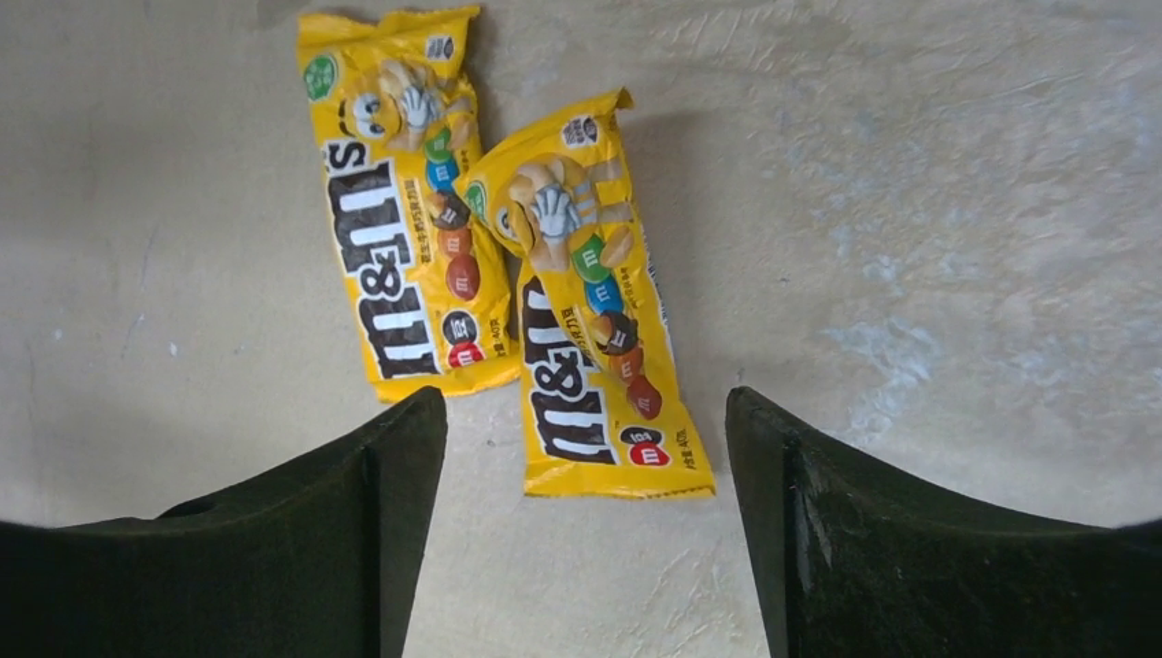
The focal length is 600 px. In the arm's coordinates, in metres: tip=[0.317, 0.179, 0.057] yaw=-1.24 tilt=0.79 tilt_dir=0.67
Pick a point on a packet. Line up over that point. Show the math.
Packet: pixel (611, 435)
Spot straight below the gripper: (608, 382)
Gap right in the image ~ -0.001 m
Gap up in the image ~ -0.020 m
Image right, in the arm's axes = (cos(yaw), sin(yaw)) = (cos(-1.24), sin(-1.24)) = (0.325, -0.946)
Image up, in the arm's axes = (-sin(yaw), cos(yaw)) = (0.946, 0.325)
Move = gap right * image right + gap up * image up = -0.001 * (0.325, -0.946) + (-0.020) * (0.946, 0.325) = (-0.019, -0.006) m
Target = tip + move = (0.317, 0.179) + (-0.019, -0.006) = (0.298, 0.173) m
Distance to move = sqrt((-0.019)**2 + (-0.006)**2) = 0.01992 m
Lined up to begin with (within 0.02 m)? 0.01992 < 0.02, so yes
